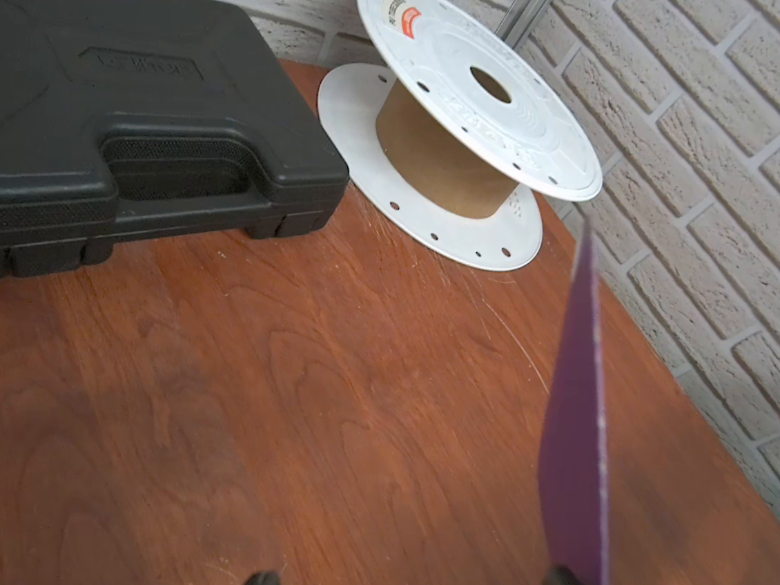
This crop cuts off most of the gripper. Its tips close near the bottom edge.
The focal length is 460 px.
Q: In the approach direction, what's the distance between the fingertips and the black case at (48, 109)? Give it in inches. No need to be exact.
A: Something like 8 in.
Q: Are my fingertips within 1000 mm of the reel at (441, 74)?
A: Yep
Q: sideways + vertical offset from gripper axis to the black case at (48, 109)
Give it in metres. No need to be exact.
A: You'd move 0.19 m left and 0.07 m up.
